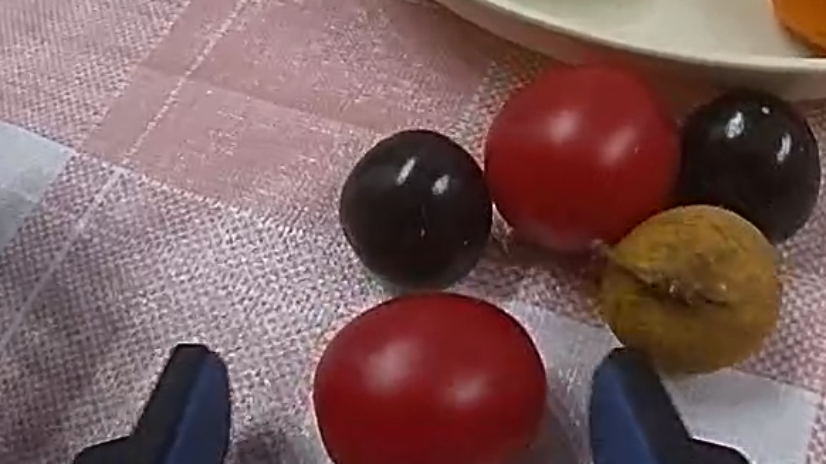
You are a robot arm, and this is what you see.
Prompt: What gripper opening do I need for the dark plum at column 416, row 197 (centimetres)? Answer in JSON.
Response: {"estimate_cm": 2.4}

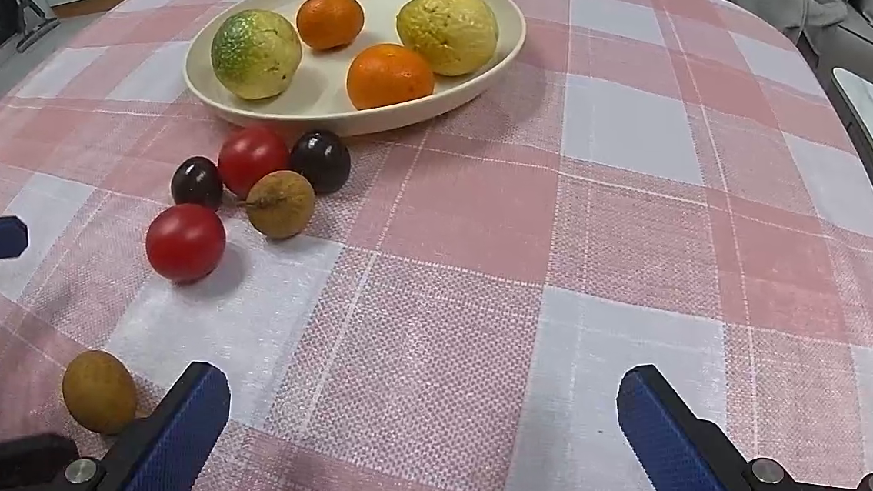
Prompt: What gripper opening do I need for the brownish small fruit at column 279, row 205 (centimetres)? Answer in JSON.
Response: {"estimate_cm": 2.6}

